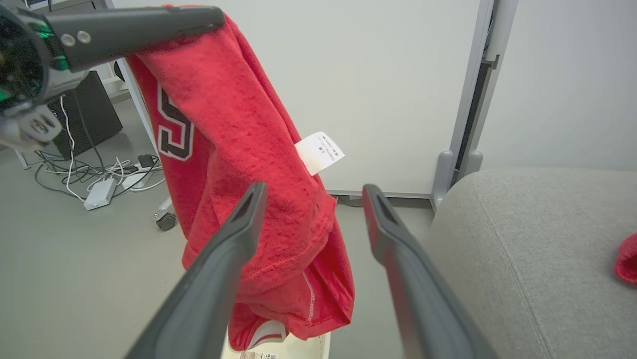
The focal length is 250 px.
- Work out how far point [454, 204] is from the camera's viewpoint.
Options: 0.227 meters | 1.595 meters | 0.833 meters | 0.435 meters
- 0.435 meters
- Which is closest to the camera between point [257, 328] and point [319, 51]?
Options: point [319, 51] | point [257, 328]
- point [257, 328]
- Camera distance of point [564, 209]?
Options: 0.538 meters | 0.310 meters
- 0.310 meters
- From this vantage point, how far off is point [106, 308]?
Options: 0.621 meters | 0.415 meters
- 0.621 meters
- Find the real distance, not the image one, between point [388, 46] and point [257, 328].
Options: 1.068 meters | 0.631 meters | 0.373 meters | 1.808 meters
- 0.631 meters
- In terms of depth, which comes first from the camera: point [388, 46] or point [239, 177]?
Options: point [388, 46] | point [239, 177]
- point [239, 177]
